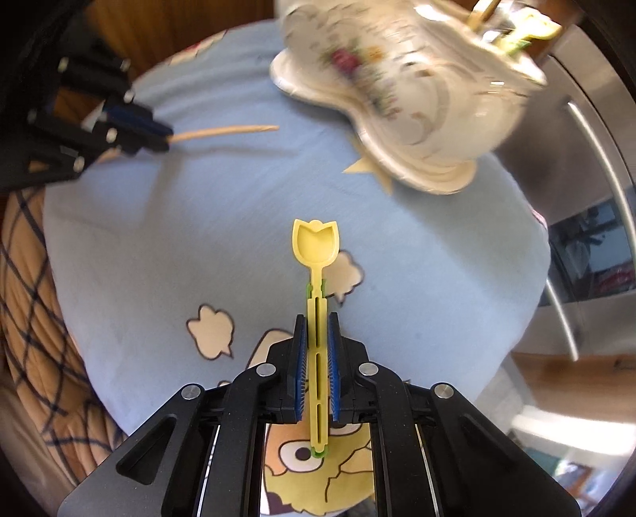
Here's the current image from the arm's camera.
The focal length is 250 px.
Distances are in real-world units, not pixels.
direct distance the spot at column 453, row 205–the spot at column 242, row 294 ... 16.0cm.
range to the spot at column 340, row 395 ... 7.0cm.
sensor-to-spot at column 332, row 197 distance ... 14.9cm.
the spot at column 423, row 273 z distance from camera ... 15.0cm.
range to the spot at column 242, row 294 ... 13.2cm.
the spot at column 315, row 234 depth estimate ... 12.3cm.
